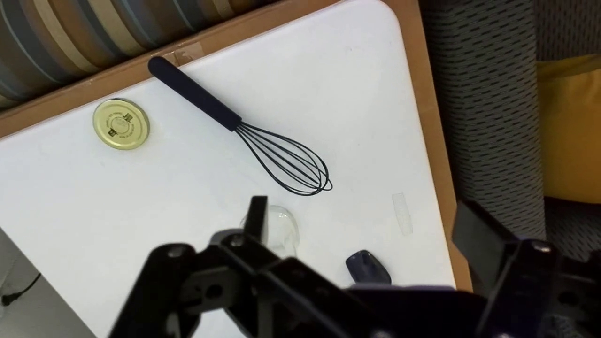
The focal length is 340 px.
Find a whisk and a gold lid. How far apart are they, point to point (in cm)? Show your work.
Whisk: at (293, 165), depth ≈ 46.8 cm
Gold lid: at (119, 118), depth ≈ 43.1 cm
Difference in the image plane ≈ 22.3 cm
Depth difference = 46.8 - 43.1 = 3.7 cm
Distance = sqrt(difference in the image plane^2 + depth difference^2) = sqrt(22.3^2 + 3.7^2) = 22.6 cm
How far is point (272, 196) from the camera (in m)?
0.488
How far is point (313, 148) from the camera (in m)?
0.460
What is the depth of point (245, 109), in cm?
43.5
